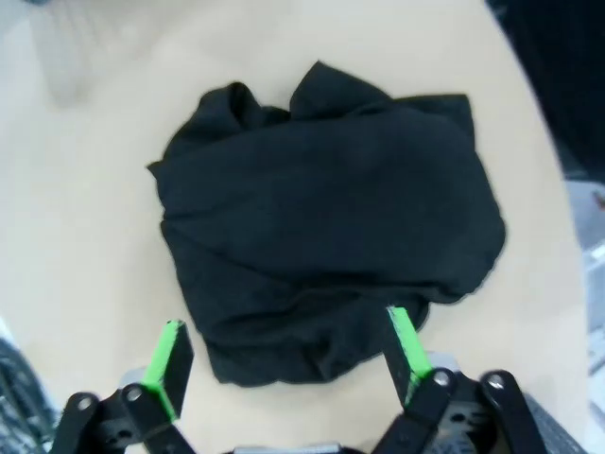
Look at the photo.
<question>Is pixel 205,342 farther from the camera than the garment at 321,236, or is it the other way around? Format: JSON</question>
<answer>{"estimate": "pixel 205,342"}</answer>
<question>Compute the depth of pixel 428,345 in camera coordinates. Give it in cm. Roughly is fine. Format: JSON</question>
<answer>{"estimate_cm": 28}</answer>
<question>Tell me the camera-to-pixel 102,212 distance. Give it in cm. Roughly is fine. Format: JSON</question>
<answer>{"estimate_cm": 26}</answer>
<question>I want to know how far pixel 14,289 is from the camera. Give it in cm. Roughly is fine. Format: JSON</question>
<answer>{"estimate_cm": 28}</answer>
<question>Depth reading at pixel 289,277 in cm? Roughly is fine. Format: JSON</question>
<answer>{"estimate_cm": 22}</answer>
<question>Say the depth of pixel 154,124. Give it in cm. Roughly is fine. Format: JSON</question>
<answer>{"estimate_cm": 25}</answer>
